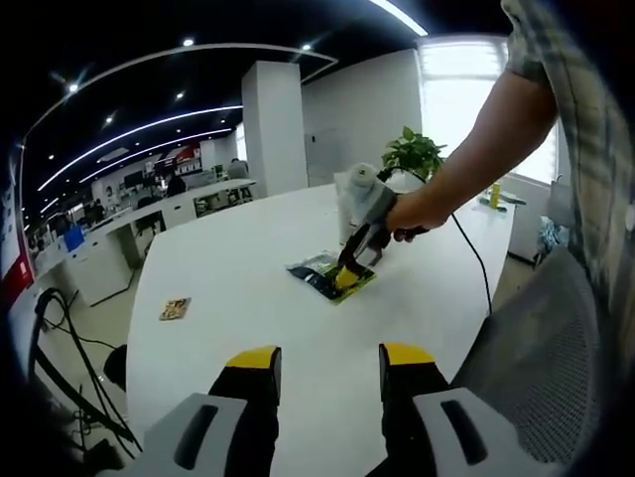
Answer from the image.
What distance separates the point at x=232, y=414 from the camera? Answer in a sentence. I'd estimate 4.7 centimetres.
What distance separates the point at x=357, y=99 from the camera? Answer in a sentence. I'd estimate 245.7 centimetres.
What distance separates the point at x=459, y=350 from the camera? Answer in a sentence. I'd estimate 21.7 centimetres.
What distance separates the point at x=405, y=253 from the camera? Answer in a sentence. I'd estimate 46.5 centimetres.
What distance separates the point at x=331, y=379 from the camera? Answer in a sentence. I'd estimate 21.1 centimetres.
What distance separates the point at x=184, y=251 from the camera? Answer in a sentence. I'd estimate 57.1 centimetres.
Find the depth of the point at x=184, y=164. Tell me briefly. Roughly 468.4 centimetres.
